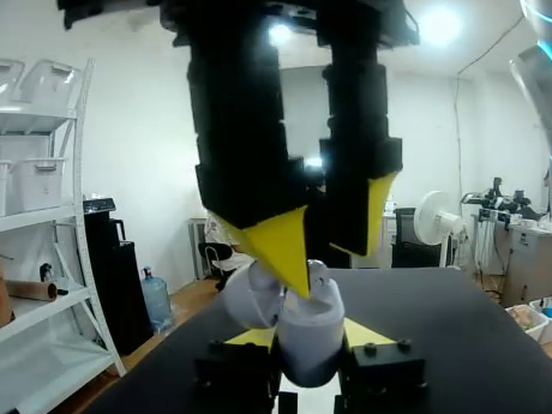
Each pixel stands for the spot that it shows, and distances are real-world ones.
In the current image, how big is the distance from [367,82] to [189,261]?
2.734 meters

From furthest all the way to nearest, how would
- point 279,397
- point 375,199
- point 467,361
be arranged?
point 467,361 → point 279,397 → point 375,199

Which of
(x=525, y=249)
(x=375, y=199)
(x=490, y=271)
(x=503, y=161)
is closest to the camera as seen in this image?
(x=375, y=199)

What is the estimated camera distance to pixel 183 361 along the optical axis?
0.329 meters

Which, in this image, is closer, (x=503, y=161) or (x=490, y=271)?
(x=490, y=271)

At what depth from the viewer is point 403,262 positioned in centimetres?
168.7

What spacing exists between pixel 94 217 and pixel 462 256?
131.56 inches

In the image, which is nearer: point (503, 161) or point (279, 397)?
point (279, 397)

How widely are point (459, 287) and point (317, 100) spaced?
270.3 centimetres

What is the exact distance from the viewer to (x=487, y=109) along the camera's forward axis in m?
2.106

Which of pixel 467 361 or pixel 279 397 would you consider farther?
pixel 467 361

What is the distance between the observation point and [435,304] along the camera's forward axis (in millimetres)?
445

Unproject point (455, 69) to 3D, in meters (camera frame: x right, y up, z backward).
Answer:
(2.048, 1.727, -2.119)

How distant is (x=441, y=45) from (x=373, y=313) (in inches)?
107.61

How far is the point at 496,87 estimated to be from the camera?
199.8 centimetres

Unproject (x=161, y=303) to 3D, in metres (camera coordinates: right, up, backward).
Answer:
(-0.868, -0.682, -1.638)

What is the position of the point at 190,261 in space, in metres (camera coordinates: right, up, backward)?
(-0.935, -0.562, -2.576)

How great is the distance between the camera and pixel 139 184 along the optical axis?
1.981m

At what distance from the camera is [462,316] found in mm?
370

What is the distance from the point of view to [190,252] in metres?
2.593

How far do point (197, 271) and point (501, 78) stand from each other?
447.2 centimetres

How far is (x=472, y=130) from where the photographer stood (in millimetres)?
2235

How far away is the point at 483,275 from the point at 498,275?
28.4 cm
